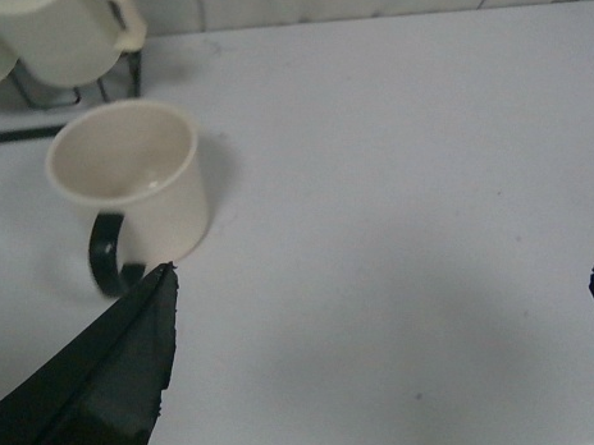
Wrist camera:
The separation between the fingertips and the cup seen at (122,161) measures 33.4 centimeters.
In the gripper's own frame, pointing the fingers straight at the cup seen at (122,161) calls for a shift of 16.4 centimeters left and 13.3 centimeters down.
